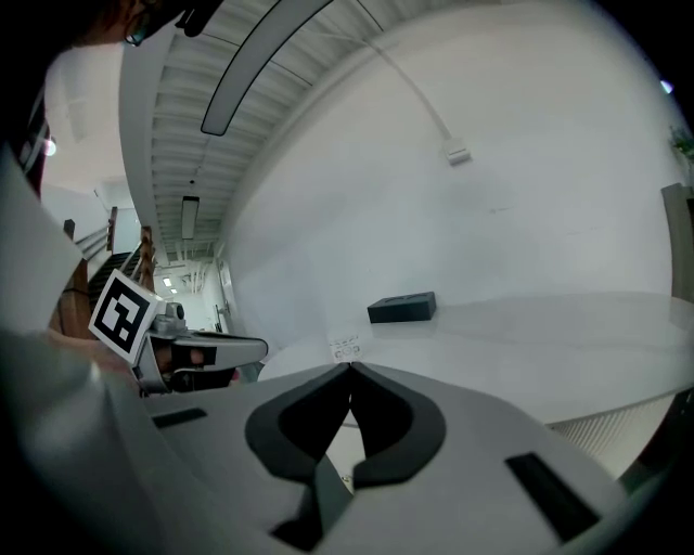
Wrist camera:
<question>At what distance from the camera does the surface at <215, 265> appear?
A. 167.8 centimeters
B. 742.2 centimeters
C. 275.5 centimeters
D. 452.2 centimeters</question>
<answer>C. 275.5 centimeters</answer>
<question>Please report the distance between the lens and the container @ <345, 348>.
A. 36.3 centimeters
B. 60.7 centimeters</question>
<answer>A. 36.3 centimeters</answer>
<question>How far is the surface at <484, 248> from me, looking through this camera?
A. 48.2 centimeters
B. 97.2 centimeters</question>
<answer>A. 48.2 centimeters</answer>
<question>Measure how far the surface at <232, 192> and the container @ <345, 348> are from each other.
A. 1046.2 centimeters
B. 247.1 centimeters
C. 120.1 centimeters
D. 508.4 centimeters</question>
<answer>B. 247.1 centimeters</answer>
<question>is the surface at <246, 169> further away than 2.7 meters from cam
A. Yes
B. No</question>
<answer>B. No</answer>
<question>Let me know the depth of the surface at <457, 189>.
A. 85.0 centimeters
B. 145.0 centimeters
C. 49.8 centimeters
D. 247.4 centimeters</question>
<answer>C. 49.8 centimeters</answer>
